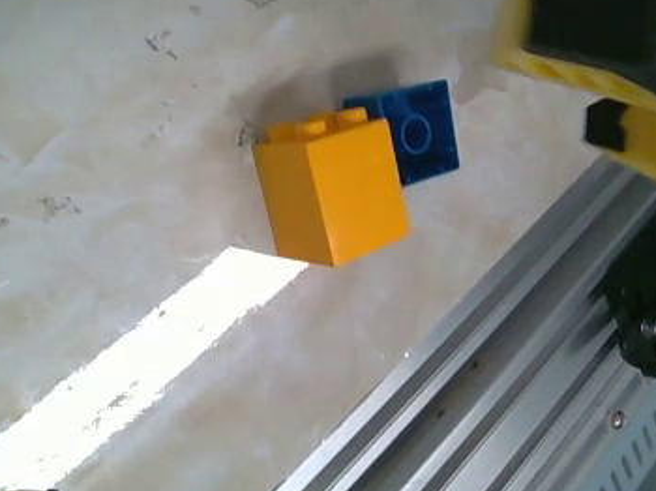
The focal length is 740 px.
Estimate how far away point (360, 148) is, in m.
0.22
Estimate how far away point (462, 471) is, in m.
0.31
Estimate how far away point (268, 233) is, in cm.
24.3
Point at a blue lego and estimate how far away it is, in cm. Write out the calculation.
Position in the image: (417, 111)
Endpoints: (395, 91), (412, 183)
Size in the image = √((412 - 395)² + (183 - 91)²) = 94 px
Real size ≈ 3.1 cm
Distance from the camera = focal length · real size / size in the image = 740 · 3.1 / 94 = 24.4 cm
